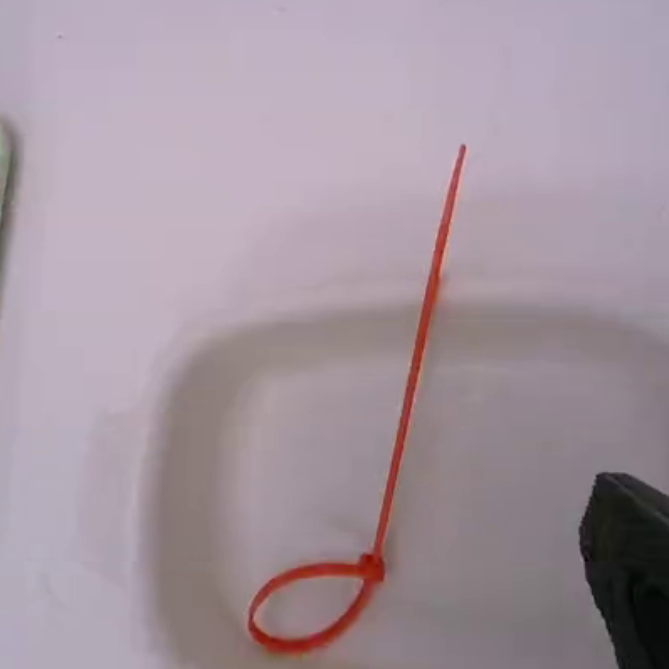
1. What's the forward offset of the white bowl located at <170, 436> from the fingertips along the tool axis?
122 millimetres
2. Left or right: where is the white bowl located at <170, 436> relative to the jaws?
Left
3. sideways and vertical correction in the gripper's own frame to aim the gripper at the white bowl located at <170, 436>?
38 millimetres to the left, 87 millimetres down
